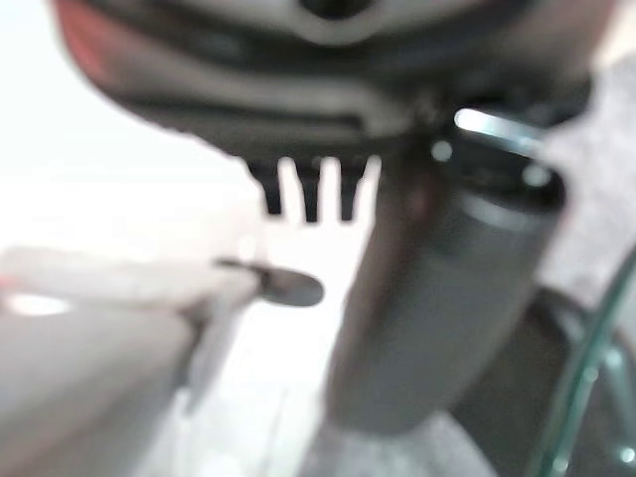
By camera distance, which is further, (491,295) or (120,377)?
(120,377)

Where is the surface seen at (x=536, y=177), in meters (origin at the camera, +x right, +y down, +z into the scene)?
(0.030, -0.011, 0.044)

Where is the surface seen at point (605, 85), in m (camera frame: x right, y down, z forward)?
(0.468, -0.280, 0.506)

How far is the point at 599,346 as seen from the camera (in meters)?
0.13

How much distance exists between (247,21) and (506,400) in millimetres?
213

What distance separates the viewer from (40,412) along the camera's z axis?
0.220 feet

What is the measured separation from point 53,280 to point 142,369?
0.07 metres

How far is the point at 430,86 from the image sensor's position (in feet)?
0.14

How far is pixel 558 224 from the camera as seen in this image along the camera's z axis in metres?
0.04

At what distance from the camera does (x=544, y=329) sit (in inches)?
6.69

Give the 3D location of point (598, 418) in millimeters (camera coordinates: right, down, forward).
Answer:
(135, 85, 150)

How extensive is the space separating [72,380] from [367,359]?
74 mm

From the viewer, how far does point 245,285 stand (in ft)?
0.85

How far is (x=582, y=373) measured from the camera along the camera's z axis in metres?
0.14

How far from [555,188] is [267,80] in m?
0.04

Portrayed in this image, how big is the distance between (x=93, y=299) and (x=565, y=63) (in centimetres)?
16.6

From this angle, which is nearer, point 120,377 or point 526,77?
point 526,77

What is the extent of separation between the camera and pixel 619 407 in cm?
15.1

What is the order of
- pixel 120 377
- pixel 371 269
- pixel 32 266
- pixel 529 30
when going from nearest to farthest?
pixel 529 30 → pixel 371 269 → pixel 120 377 → pixel 32 266

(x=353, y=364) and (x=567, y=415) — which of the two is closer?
(x=353, y=364)

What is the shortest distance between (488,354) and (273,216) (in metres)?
0.11

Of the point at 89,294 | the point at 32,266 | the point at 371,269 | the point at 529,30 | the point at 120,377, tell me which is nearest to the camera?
the point at 529,30

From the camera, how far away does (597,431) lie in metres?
0.15
